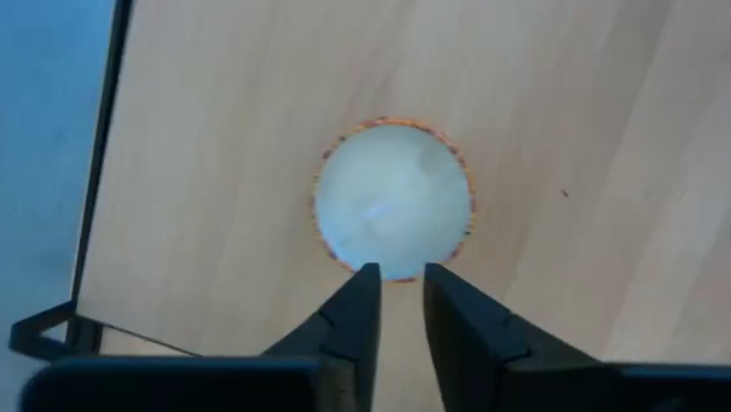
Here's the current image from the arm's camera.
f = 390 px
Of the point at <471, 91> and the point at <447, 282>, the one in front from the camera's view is the point at <447, 282>.
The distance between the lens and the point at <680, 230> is 30.7 cm.
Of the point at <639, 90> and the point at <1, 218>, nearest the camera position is the point at <639, 90>.
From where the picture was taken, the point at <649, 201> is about 30.6 cm away.
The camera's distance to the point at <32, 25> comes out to 31.8 cm.
